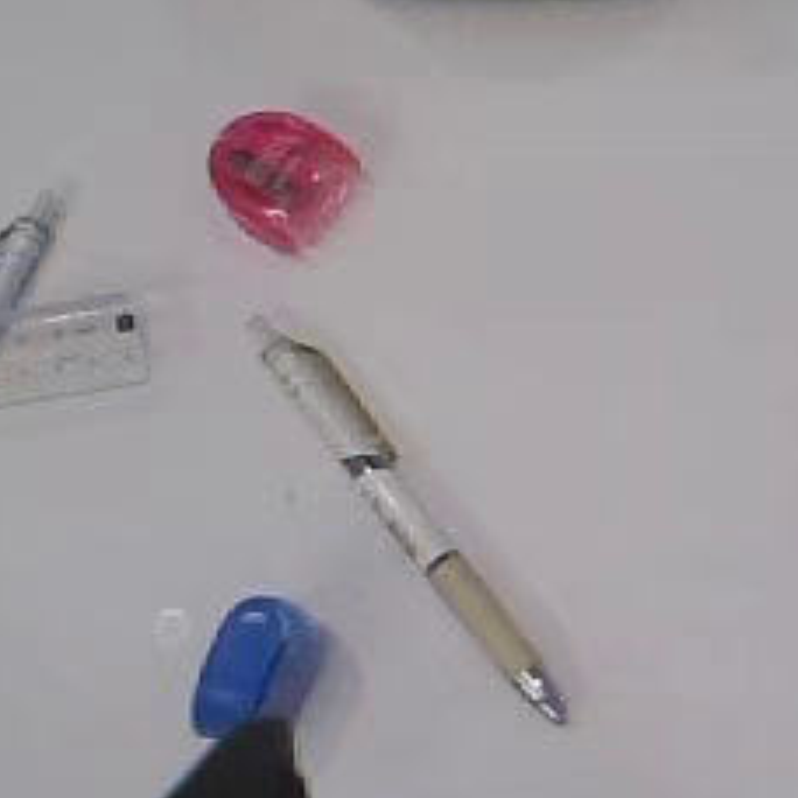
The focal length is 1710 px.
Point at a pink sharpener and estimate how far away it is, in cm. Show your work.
Location: (285, 173)
Endpoints: (215, 141), (336, 211)
Size in the image = √((336 − 215)² + (211 − 141)²) = 140 px
Actual size ≈ 4.1 cm
Depth = focal length × actual size ÷ size in the image = 1710 × 4.1 ÷ 140 = 50.1 cm
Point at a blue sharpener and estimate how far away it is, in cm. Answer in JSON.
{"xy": [267, 652], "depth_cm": 43.4}
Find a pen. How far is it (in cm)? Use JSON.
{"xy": [299, 365], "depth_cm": 49.1}
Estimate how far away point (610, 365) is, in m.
0.493
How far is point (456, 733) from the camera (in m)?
0.458
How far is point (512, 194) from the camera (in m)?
0.516
